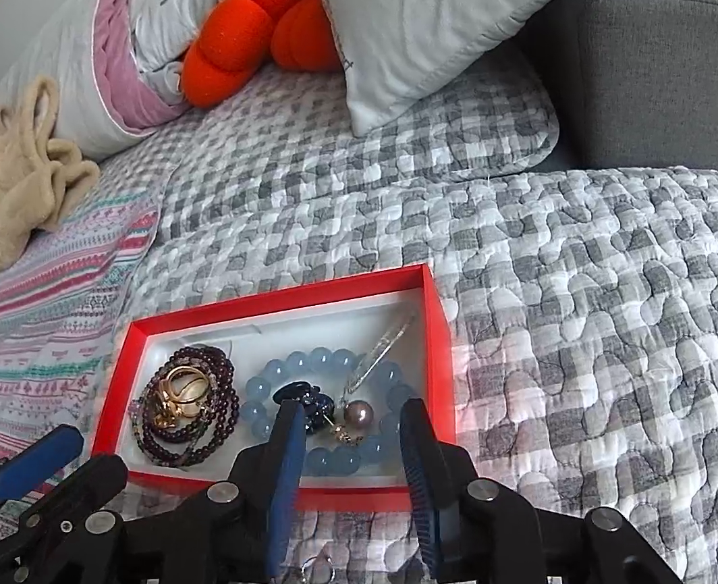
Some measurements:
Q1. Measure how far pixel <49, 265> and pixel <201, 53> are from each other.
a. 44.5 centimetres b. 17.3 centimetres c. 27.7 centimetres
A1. a

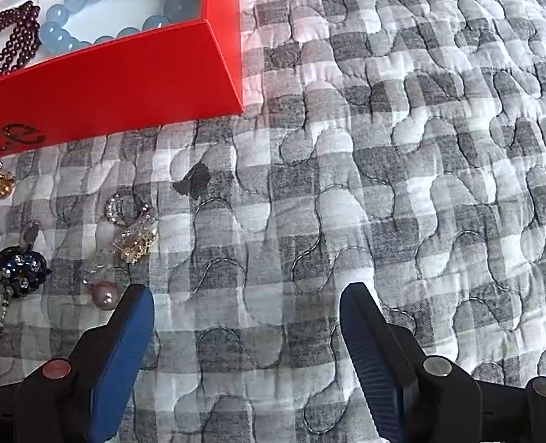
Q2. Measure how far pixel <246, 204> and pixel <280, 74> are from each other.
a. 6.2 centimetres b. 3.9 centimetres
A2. a

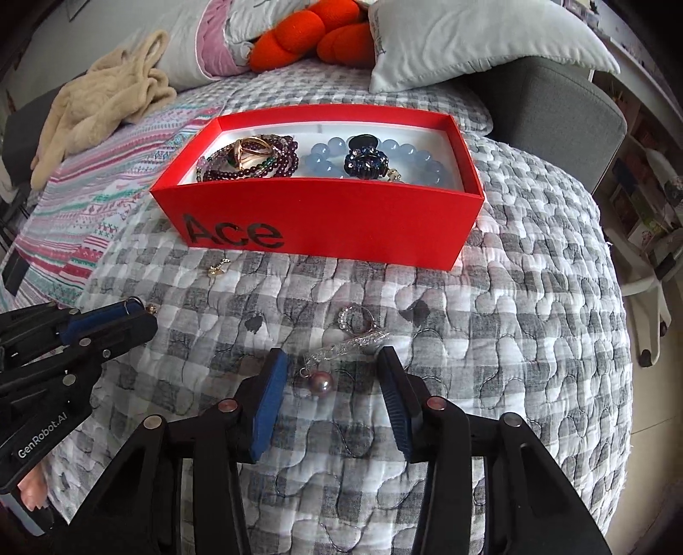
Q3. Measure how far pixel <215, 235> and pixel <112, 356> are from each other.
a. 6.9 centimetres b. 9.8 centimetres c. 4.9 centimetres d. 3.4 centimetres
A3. b

